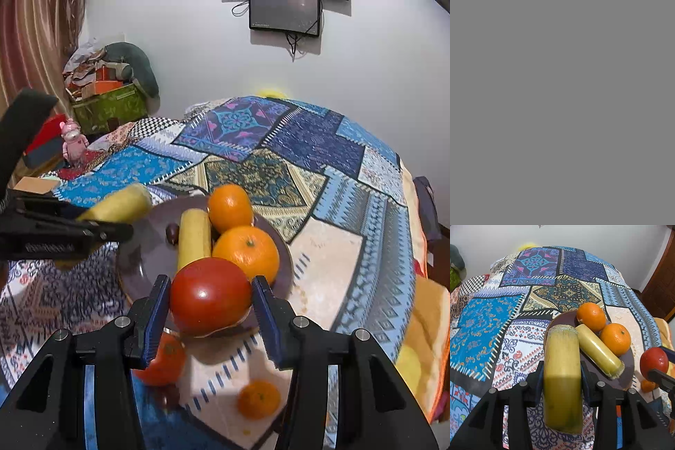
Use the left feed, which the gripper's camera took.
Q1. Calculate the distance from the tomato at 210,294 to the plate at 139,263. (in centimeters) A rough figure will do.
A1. Around 14 centimeters.

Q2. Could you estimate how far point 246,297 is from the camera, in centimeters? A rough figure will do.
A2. Around 11 centimeters.

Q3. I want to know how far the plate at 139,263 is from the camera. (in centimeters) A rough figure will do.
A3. Around 22 centimeters.

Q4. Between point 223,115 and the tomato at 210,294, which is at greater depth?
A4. Point 223,115.

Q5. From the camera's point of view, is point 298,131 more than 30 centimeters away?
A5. Yes.

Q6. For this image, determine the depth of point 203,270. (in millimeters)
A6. Around 110 millimeters.

